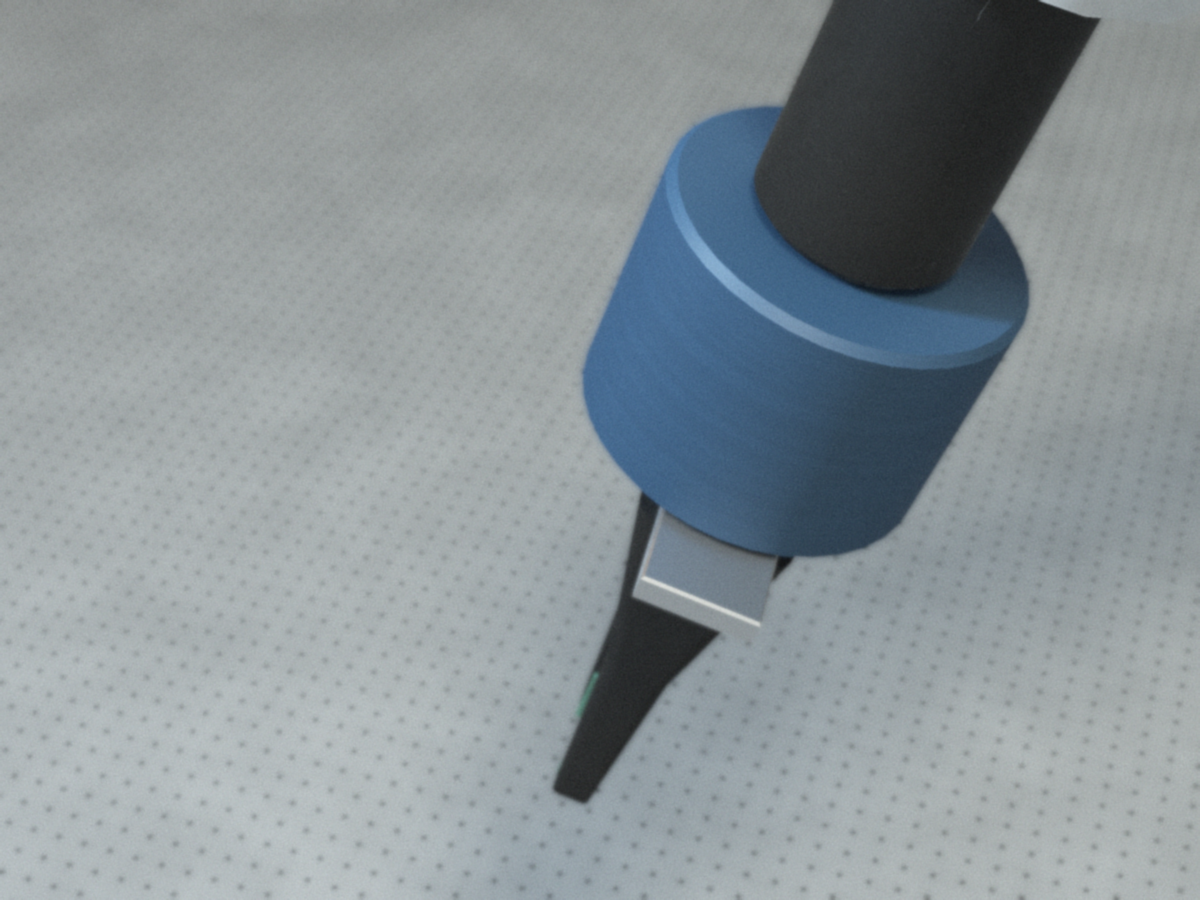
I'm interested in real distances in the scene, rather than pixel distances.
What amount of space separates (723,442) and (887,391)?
1.25 inches

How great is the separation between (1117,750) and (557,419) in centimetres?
38.5

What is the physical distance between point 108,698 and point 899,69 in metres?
0.766

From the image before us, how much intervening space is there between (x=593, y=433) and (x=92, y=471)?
28.8 cm

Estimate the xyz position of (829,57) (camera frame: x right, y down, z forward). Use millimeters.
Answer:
(38, -65, 337)

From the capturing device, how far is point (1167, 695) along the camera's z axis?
1.008 m

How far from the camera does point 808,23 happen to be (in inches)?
63.28

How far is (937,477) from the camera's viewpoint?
3.763ft

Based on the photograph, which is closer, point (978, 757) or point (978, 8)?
point (978, 8)

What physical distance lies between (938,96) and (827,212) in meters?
0.030

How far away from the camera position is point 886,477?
14.55 inches

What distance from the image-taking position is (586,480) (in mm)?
1146

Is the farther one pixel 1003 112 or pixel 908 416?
pixel 908 416

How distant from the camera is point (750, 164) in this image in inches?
14.64

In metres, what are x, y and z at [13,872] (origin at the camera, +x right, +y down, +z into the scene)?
(-0.267, 0.192, 0.920)

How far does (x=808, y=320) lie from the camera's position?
0.345 m

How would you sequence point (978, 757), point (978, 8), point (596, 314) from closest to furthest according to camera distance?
point (978, 8) → point (978, 757) → point (596, 314)

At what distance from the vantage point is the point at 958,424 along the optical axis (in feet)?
1.227

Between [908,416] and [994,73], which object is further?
[908,416]

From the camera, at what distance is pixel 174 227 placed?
4.478ft

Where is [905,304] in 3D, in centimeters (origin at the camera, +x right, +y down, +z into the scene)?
(5.4, -2.6, 35.7)

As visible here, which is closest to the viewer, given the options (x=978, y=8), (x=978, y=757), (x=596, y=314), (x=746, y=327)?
(x=978, y=8)

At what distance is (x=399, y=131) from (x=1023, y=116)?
117.2 centimetres
